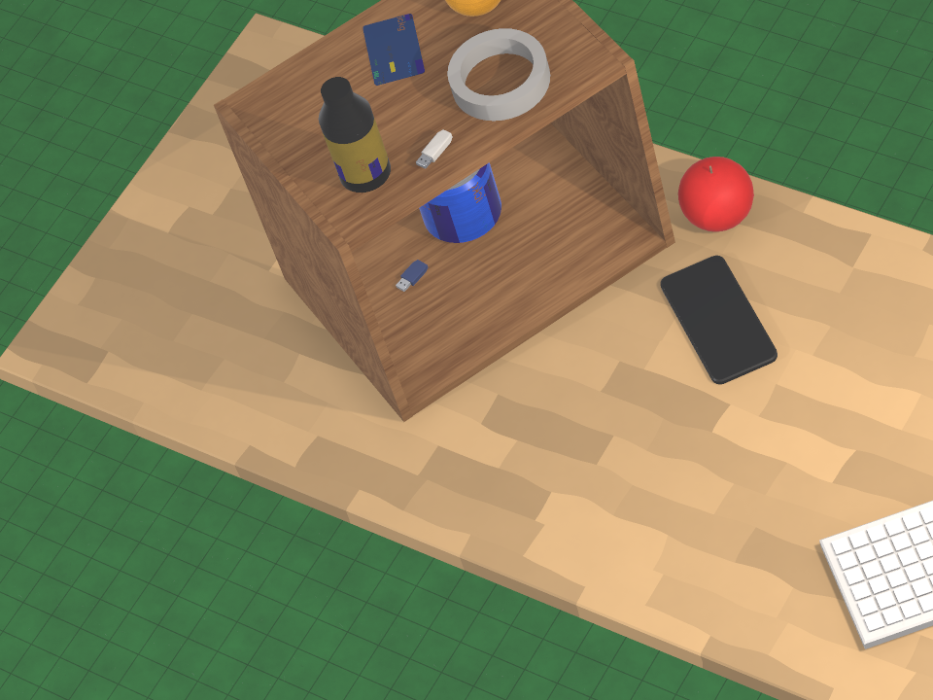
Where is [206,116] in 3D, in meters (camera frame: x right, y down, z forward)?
(-0.308, -0.277, 3.508)

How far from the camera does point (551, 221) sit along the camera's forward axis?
10.832ft

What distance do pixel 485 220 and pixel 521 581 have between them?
45.0 centimetres

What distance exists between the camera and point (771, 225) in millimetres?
3253

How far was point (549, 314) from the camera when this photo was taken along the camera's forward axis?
322.8cm

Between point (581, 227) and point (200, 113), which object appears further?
point (200, 113)

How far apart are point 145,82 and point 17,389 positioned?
604 mm

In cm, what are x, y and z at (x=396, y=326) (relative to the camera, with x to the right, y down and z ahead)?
(-7.8, -2.6, 325.9)

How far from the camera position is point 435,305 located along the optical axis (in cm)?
326.5

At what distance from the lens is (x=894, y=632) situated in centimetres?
292.0

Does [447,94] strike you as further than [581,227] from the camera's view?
No

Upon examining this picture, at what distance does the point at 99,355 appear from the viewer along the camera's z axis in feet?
10.930

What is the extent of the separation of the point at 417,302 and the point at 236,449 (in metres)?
0.258

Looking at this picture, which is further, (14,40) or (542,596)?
(14,40)

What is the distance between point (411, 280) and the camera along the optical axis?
328.2 cm

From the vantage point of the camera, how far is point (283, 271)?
332.2cm

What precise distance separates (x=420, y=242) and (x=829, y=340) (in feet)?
1.583
